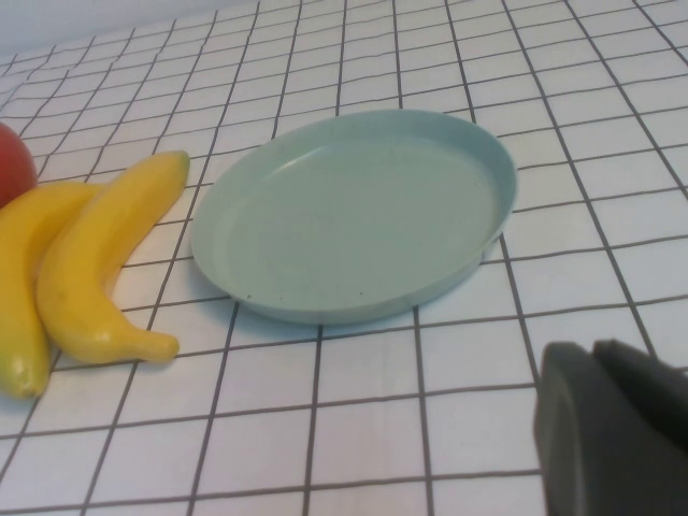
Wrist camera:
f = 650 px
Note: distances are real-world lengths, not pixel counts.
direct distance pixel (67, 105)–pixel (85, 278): 35.6 cm.
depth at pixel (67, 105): 64.9 cm.
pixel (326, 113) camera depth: 52.6 cm.
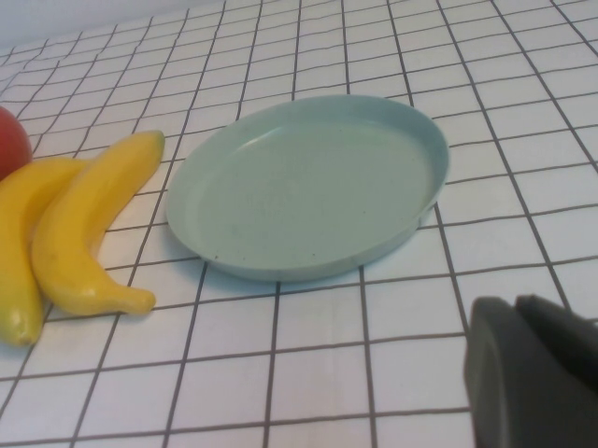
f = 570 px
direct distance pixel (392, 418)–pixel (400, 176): 18.3 cm.
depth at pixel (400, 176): 39.4 cm.
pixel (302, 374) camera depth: 29.2 cm.
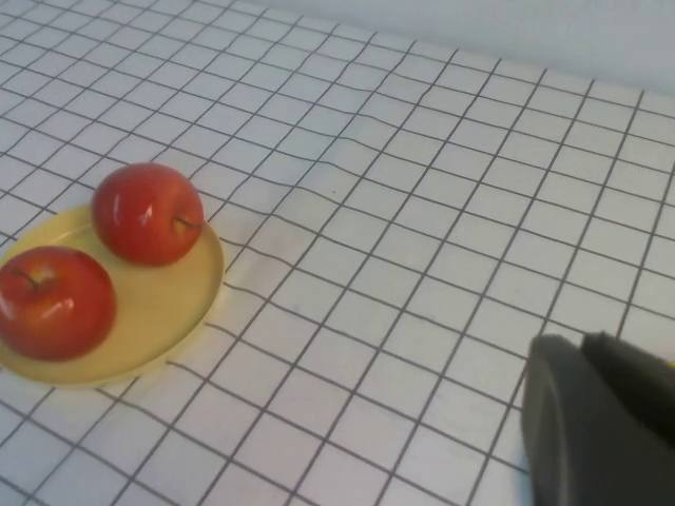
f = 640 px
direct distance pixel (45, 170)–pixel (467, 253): 42.9 cm.
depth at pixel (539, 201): 58.3 cm.
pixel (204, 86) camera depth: 73.9 cm.
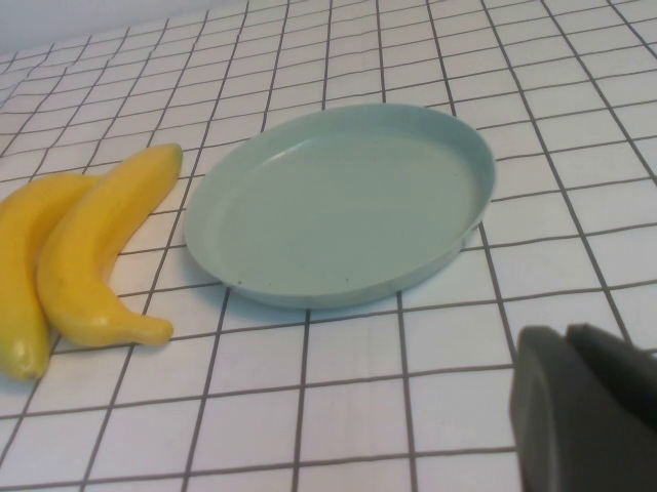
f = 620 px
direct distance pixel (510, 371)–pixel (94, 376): 21.9 cm.
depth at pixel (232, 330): 34.7 cm.
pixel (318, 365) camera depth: 31.4 cm.
